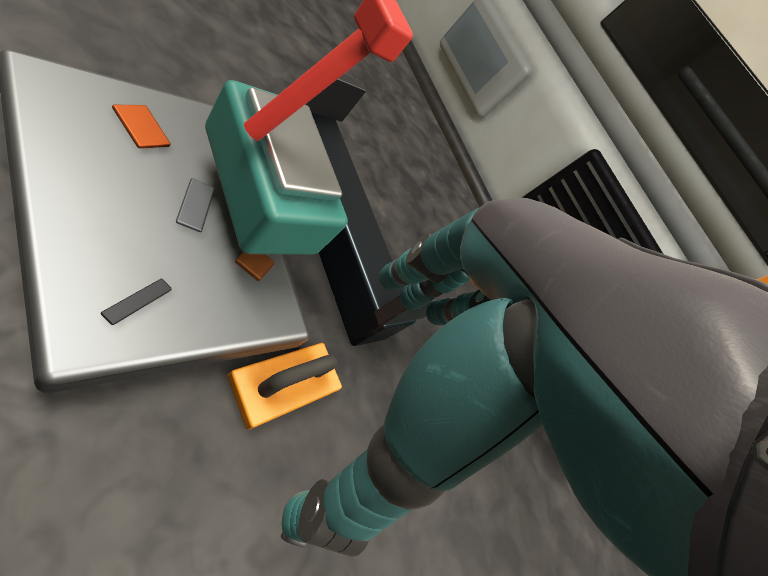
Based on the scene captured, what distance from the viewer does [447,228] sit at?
0.489ft

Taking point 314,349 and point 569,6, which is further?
point 569,6

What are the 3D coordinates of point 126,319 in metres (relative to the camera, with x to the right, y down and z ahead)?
(-0.182, 0.022, 0.283)

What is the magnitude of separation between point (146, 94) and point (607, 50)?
2140 millimetres

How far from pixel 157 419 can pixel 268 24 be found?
61.2cm

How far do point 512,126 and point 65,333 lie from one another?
231.0 centimetres

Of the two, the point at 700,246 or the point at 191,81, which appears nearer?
the point at 191,81

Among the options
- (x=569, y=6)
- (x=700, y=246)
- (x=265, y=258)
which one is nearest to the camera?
(x=265, y=258)

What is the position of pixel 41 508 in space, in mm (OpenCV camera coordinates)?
(-202, 130, 236)

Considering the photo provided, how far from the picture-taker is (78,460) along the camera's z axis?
0.841 ft

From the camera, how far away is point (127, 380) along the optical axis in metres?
0.293

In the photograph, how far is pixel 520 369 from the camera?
7.9 centimetres

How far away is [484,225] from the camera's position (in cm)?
11.5

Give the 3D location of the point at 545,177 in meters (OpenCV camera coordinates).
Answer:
(0.834, -0.571, 2.072)

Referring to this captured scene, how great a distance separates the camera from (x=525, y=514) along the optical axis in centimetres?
50.2

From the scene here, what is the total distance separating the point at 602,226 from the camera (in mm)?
1853

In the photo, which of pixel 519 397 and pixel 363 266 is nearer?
pixel 519 397

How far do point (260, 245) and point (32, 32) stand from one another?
0.303 m

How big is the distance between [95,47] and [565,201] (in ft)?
6.431

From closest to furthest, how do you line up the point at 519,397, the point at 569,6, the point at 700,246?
the point at 519,397 → the point at 700,246 → the point at 569,6

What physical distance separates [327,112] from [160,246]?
0.277m

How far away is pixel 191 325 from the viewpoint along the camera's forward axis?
31.1 centimetres

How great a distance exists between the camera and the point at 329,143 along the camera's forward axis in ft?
1.593
